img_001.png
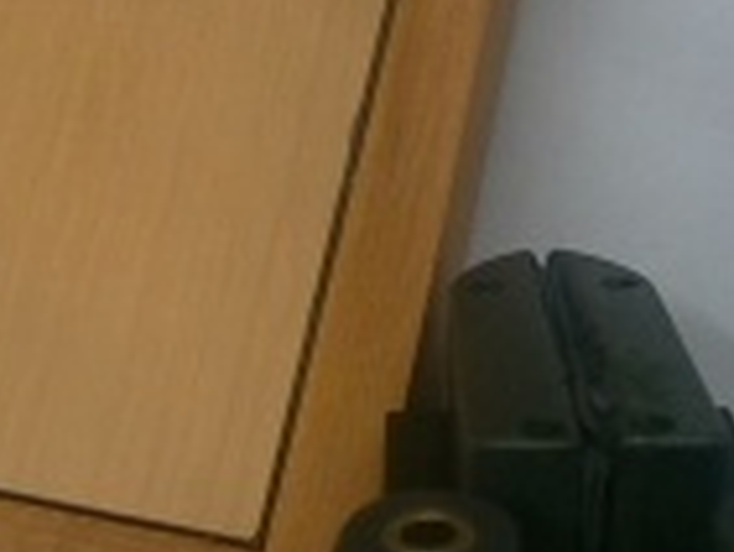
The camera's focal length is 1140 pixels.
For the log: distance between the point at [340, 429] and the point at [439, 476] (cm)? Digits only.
0.8

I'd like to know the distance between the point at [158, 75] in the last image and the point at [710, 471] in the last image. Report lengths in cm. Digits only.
6.6

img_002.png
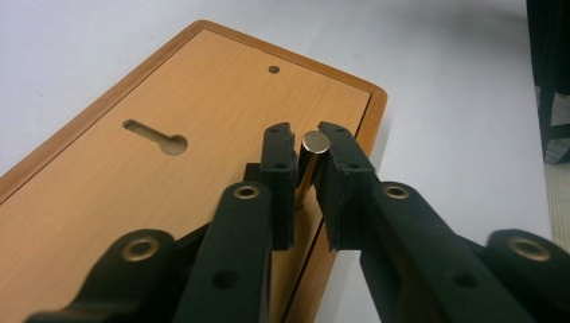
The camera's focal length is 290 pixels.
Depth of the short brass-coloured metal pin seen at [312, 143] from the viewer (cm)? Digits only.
9.4

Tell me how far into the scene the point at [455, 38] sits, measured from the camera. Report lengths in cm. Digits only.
24.3

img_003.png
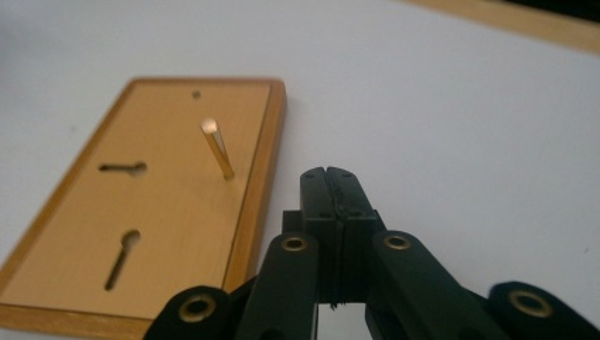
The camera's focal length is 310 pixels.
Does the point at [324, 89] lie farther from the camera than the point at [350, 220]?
Yep.

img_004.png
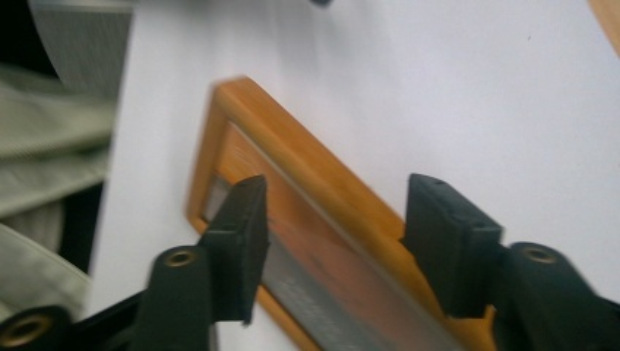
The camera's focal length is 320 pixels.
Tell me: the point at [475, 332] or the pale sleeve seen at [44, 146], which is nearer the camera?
point at [475, 332]

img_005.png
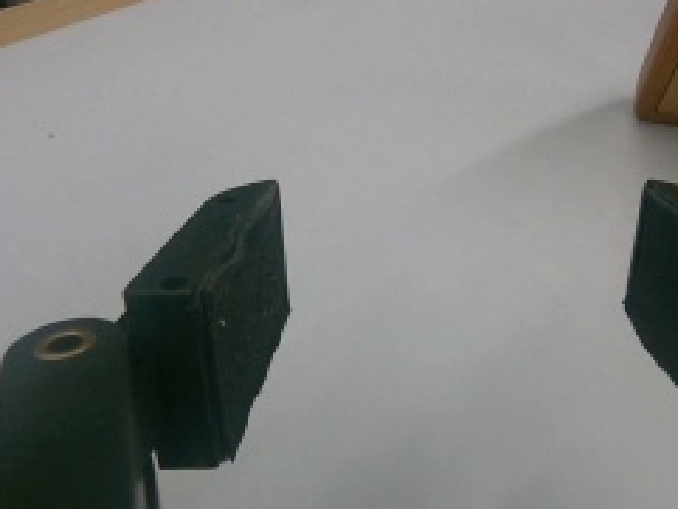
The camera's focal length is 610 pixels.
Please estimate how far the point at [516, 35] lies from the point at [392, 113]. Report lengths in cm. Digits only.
9.6

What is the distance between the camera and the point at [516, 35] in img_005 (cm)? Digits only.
31.4

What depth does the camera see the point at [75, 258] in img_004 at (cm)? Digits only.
25.0

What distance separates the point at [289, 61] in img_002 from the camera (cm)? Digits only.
16.5

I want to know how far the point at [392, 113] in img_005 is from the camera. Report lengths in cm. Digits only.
27.4

